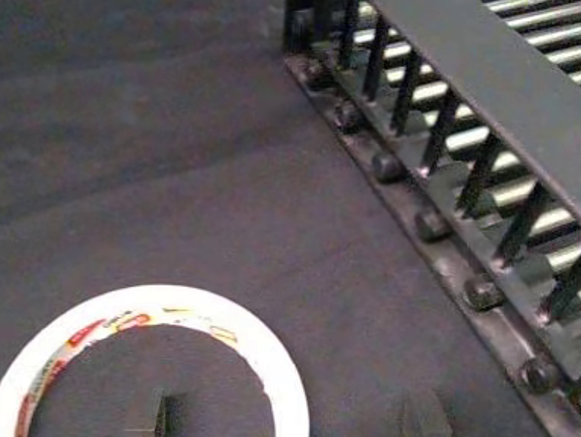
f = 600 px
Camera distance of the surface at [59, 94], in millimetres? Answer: It's 275 millimetres away.
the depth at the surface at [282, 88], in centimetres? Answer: Somewhere near 28.6 centimetres.
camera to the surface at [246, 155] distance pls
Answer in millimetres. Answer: Roughly 255 millimetres from the viewpoint.
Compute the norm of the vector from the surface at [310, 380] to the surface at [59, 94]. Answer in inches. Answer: About 7.1 inches, straight-line.
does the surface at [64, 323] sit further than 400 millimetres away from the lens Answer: No.
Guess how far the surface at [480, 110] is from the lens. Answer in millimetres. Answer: 147 millimetres, roughly.
